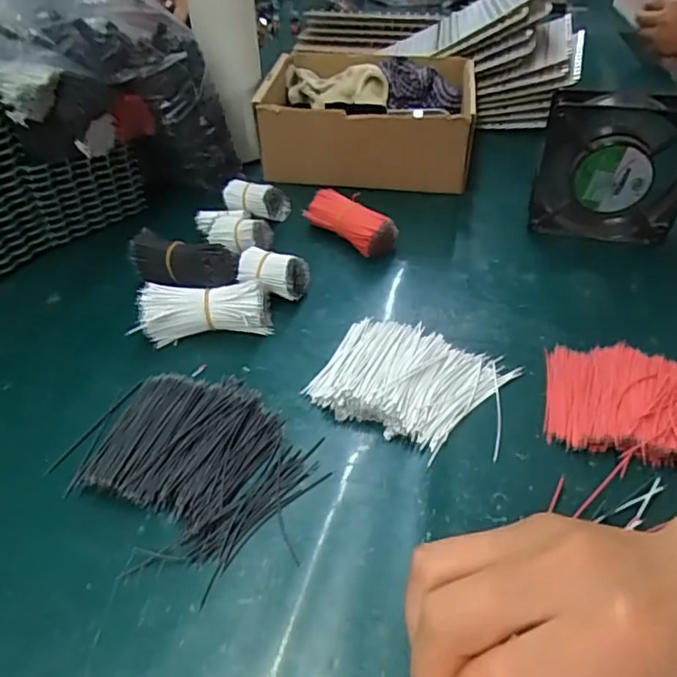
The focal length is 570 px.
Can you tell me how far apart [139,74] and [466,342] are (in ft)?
1.081

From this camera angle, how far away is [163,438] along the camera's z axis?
335mm

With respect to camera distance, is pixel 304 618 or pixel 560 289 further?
pixel 560 289

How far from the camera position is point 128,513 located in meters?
0.312

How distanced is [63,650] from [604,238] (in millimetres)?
505

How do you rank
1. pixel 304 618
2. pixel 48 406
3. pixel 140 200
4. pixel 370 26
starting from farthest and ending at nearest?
pixel 370 26 → pixel 140 200 → pixel 48 406 → pixel 304 618

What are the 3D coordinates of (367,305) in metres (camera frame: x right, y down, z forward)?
(0.023, -0.026, 0.449)

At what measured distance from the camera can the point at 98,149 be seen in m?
0.472

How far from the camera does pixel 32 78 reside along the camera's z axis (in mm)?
418

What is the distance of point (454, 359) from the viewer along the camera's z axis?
39.8 centimetres

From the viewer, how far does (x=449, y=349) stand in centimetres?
40.3

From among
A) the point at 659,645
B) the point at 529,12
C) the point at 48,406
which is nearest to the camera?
the point at 659,645

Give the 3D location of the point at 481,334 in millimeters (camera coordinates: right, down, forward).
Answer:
(106, -3, 427)

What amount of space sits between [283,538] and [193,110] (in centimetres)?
37.9

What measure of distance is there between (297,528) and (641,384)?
239mm

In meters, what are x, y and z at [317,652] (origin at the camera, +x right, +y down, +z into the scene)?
(-0.009, 0.142, 0.259)

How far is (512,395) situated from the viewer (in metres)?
0.382

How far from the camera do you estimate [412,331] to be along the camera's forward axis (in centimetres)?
41.3

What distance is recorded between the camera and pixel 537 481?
327 mm

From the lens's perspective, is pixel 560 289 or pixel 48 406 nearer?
pixel 48 406

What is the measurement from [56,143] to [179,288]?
0.540 ft

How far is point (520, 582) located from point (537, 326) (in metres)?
0.284

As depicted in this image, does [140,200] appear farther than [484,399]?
Yes
